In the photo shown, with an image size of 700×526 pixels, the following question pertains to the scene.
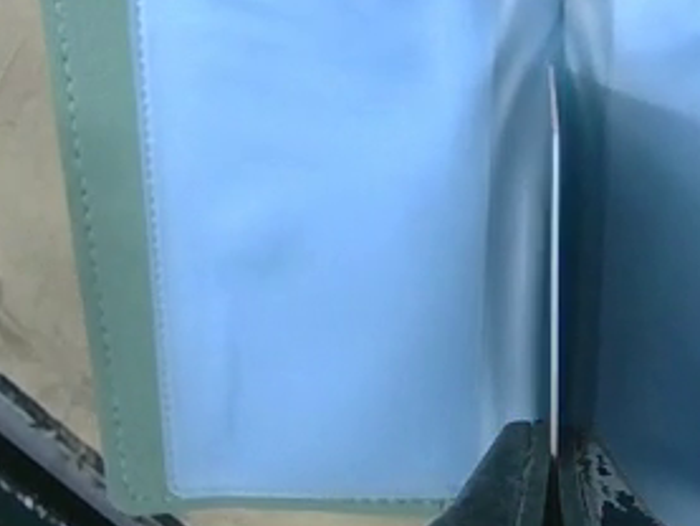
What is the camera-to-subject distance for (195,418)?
0.630ft

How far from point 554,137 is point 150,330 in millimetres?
74

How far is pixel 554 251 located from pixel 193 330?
0.063 meters

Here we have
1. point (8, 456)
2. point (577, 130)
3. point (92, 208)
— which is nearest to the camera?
point (577, 130)

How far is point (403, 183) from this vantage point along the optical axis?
172 mm

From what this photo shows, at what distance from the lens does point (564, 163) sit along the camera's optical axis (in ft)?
0.539

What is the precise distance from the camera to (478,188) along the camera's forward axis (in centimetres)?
16.9

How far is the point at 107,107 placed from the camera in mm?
179

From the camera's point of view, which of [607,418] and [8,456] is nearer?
[607,418]

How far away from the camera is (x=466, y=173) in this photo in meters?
0.169

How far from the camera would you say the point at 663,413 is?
0.163 meters

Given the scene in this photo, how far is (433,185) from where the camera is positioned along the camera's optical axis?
0.171 metres

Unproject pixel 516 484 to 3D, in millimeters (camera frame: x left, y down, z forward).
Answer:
(-17, 23, 113)

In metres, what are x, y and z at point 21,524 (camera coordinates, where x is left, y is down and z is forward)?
(0.080, 0.066, 0.297)

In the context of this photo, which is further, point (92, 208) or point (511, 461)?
point (92, 208)

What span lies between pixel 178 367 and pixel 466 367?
0.157ft

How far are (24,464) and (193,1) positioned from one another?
0.564 feet
